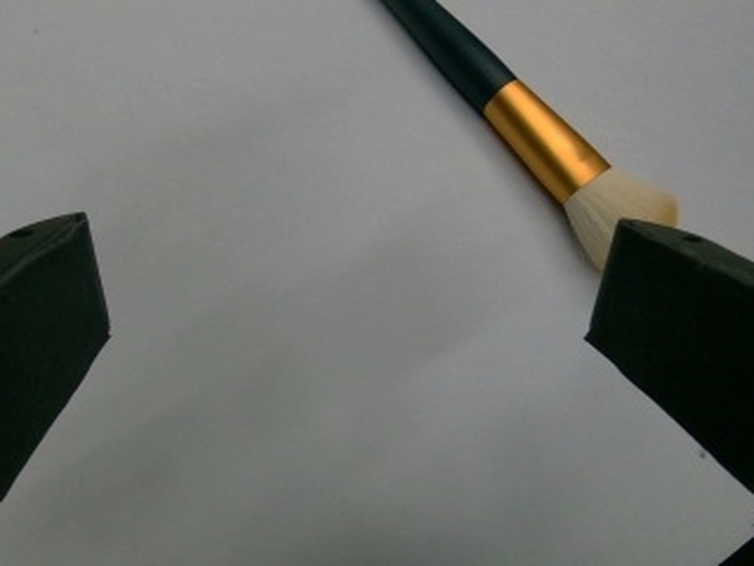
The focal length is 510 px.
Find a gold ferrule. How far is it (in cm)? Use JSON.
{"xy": [550, 147], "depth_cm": 17.8}
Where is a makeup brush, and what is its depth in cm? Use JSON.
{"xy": [599, 194], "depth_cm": 16.9}
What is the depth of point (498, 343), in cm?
16.4
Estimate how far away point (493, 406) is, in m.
0.157
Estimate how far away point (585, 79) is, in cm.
20.9
